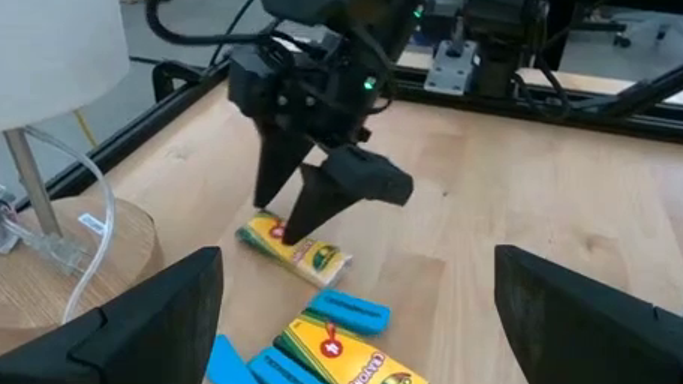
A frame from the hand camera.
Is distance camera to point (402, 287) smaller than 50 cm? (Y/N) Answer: Y
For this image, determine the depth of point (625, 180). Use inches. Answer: roughly 20.2 in
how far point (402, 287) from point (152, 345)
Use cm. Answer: roughly 32.5 cm
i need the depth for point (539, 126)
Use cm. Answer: roughly 60.3 cm
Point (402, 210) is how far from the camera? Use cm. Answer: roughly 46.1 cm
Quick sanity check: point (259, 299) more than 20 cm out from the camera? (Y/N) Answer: Y
